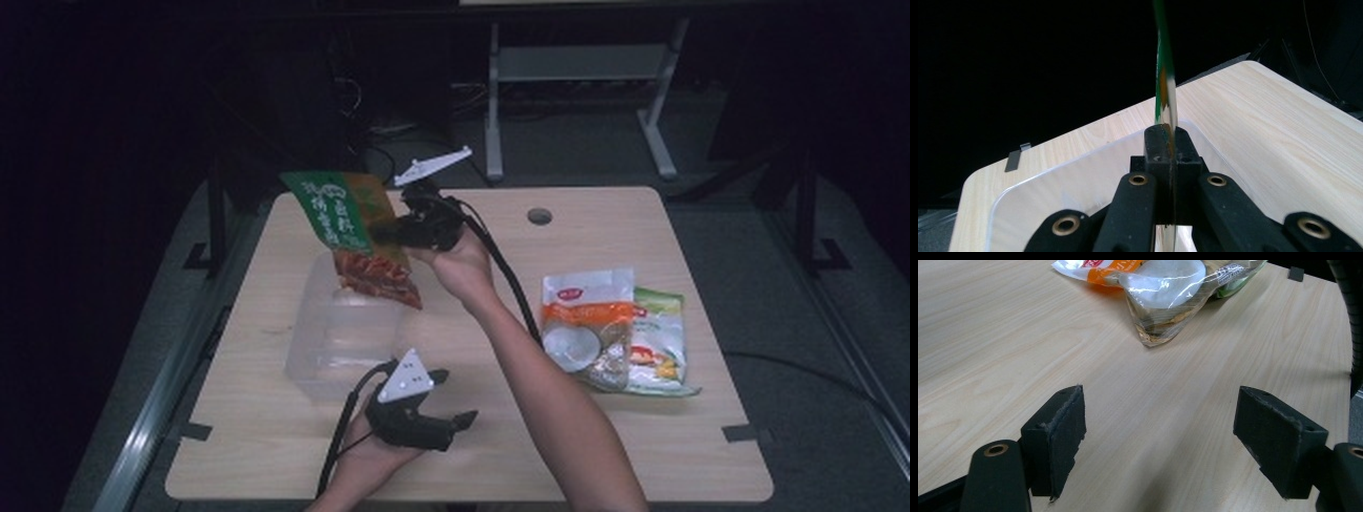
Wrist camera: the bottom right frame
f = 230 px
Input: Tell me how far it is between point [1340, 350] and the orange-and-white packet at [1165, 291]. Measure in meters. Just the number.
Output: 0.197
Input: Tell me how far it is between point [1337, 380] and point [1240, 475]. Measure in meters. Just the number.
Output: 0.150
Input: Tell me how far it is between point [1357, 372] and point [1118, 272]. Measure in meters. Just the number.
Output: 0.260
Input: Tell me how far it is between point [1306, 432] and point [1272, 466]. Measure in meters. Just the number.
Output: 0.018
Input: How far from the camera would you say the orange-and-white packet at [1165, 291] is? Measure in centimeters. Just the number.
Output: 22.1
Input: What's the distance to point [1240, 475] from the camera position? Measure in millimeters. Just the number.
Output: 146
